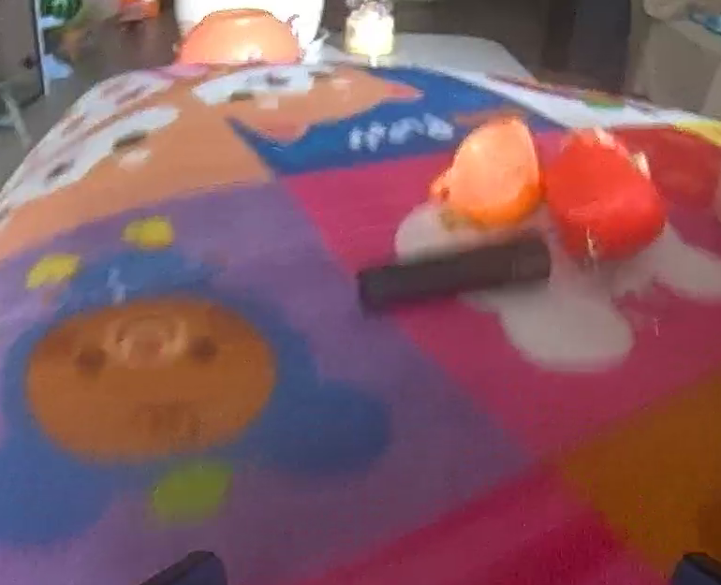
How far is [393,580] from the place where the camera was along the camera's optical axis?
0.160 metres

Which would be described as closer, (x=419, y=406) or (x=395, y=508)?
(x=395, y=508)

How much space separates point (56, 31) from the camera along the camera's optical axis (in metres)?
2.635

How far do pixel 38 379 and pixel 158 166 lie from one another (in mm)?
156

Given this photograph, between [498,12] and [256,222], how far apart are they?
142.72 inches

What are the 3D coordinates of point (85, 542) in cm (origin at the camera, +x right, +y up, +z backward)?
(-7.2, -6.1, -16.1)

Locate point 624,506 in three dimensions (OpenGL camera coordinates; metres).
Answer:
(0.073, -0.059, -0.179)

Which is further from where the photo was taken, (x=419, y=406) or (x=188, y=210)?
(x=188, y=210)

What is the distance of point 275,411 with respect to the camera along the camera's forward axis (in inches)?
8.26

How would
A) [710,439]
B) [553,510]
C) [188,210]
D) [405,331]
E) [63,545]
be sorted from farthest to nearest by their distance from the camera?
[188,210] → [405,331] → [710,439] → [553,510] → [63,545]

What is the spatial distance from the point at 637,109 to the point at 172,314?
1.243 ft

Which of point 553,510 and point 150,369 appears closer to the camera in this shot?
point 553,510

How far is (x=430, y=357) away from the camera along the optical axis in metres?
0.237

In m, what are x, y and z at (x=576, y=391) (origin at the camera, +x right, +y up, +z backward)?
(0.071, -0.032, -0.222)

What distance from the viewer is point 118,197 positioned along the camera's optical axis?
0.312 metres

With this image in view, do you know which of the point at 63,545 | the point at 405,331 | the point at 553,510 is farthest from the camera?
the point at 405,331

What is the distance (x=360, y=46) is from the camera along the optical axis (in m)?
1.122

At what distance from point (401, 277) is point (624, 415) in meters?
0.094

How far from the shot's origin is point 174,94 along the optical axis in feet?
1.456

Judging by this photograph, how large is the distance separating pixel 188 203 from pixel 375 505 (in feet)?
0.588

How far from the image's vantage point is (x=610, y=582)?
0.157m

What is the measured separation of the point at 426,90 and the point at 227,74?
0.138m

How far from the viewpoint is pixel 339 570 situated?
16.2 centimetres
